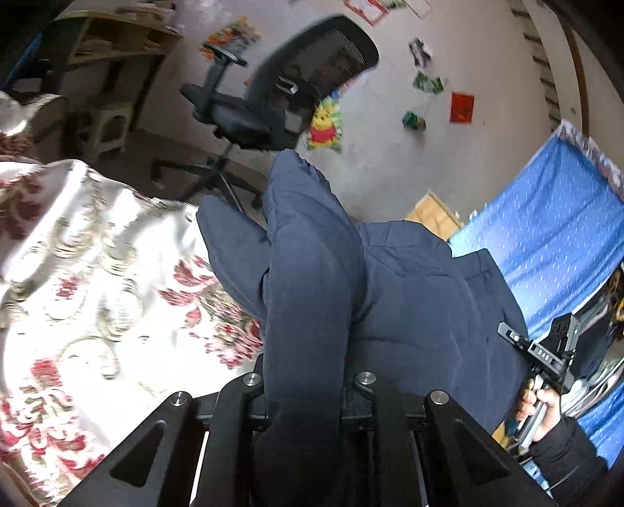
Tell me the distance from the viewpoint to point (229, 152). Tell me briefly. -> 94.8 cm.
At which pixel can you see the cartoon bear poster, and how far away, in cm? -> (326, 125), 154.4 cm
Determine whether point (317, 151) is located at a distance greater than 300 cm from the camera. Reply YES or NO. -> NO
